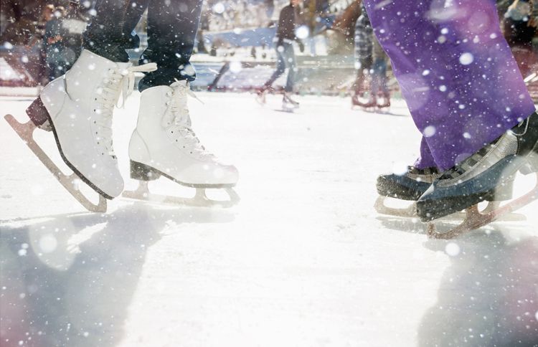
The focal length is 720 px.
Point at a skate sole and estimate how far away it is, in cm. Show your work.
Location: (156, 173)
Edge pixels: (130, 169), (234, 186)
Size in the image = sqrt((234 - 130)**2 + (186 - 169)**2) = 105 px
Physical size ~ 22.8 cm
Distance from the camera = focal length * physical size / size in the image = 720 * 22.8 / 105 = 156.3 cm
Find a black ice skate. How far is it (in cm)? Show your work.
Location: (417, 189)
Edge pixels: (376, 186), (524, 218)
Size in the image = sqrt((524 - 376)**2 + (218 - 186)**2) = 151 px
Physical size ~ 31.8 cm
Distance from the camera = focal length * physical size / size in the image = 720 * 31.8 / 151 = 151.6 cm
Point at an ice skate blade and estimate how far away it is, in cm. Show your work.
Location: (450, 217)
Edge pixels: (374, 207), (526, 217)
Size in the image = sqrt((526 - 374)**2 + (217 - 207)**2) = 152 px
Physical size ~ 32.0 cm
Distance from the camera = focal length * physical size / size in the image = 720 * 32.0 / 152 = 151.6 cm
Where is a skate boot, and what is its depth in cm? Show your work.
Location: (82, 124)
Edge pixels: (78, 200), (88, 51)
Size in the image = sqrt((88 - 78)**2 + (200 - 51)**2) = 149 px
Physical size ~ 30.4 cm
Distance from the camera = focal length * physical size / size in the image = 720 * 30.4 / 149 = 146.9 cm
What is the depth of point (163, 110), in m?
1.543
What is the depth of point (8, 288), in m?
1.097
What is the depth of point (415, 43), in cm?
131.1
